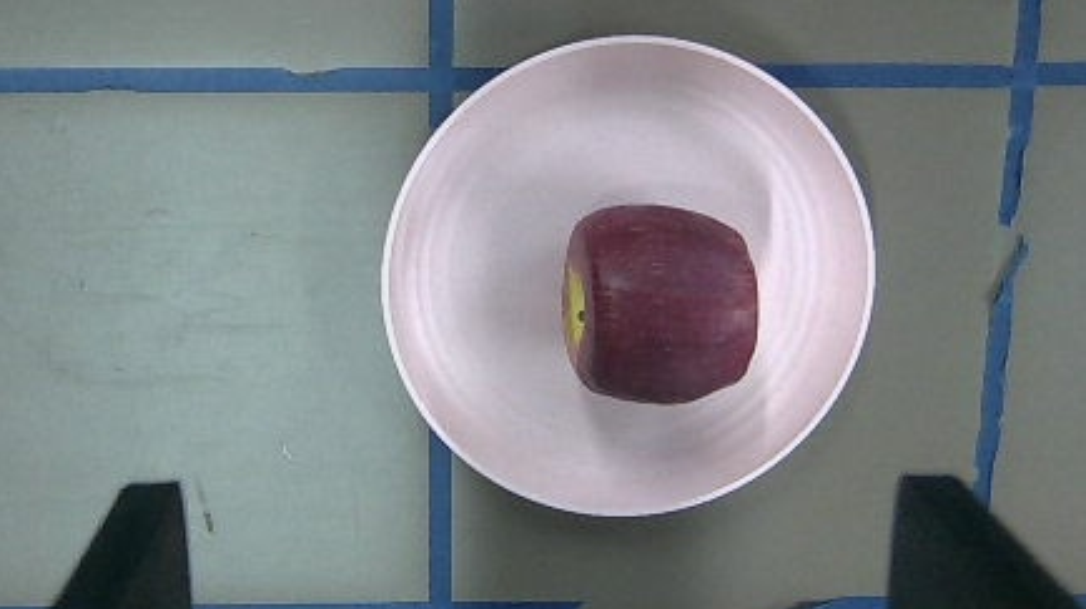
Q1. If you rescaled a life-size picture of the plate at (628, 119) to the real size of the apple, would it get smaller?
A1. yes

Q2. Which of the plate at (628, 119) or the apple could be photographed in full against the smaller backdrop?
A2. the apple

